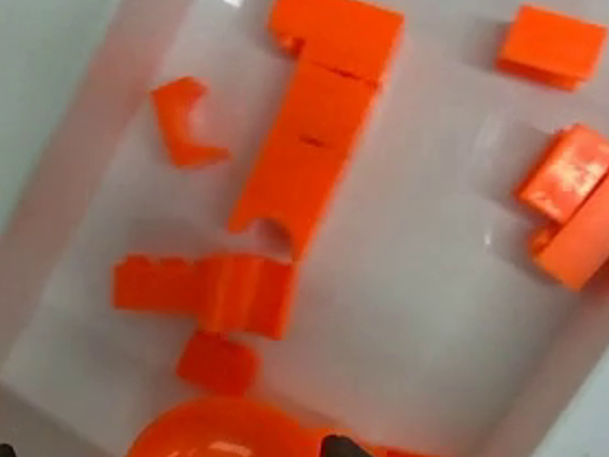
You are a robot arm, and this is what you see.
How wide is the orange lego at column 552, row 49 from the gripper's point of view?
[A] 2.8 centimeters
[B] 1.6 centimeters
B
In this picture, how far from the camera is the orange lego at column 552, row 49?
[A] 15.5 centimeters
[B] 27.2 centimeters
A
